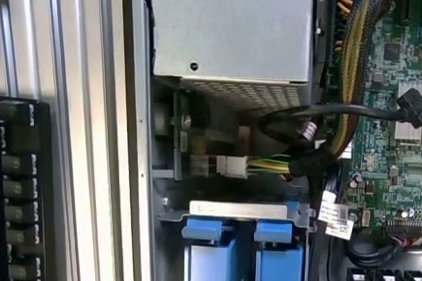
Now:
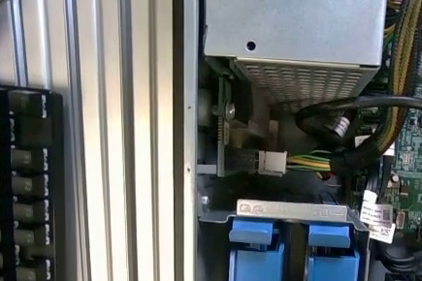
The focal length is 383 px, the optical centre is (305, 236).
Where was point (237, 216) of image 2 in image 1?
[190, 215]
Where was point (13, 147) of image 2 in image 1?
[3, 153]
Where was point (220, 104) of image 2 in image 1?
[176, 115]
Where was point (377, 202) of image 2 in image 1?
[336, 201]
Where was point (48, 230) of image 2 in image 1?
[38, 229]
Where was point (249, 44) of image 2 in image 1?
[192, 64]
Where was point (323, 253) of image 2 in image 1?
[271, 247]
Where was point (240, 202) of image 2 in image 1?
[192, 202]
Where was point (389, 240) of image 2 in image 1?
[347, 237]
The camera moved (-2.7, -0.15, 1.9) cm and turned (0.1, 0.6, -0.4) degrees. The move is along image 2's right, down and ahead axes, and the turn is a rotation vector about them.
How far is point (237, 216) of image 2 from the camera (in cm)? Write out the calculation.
Match in image 1: (190, 215)
Lens distortion: small
Without the rotation = (190, 215) rotated by (-0.1, -0.6, 0.4) degrees = (186, 215)
Disparity in x = 186 − 237 = -51 px
Pixels from centre = 186 − 305 = -119 px
Depth = (focal length × move right − pixels from centre × move ahead) ÷ disparity = (383 × (-2.7) − (-119) × 1.9) ÷ (-51) = (-1034.1 − (-226.1)) ÷ (-51) = -808 ÷ (-51) = 15.8 cm
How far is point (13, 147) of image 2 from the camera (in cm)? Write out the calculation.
Match in image 1: (3, 153)
Lens distortion: too large to triangulate
Estimated depth ≈ 27.6 cm
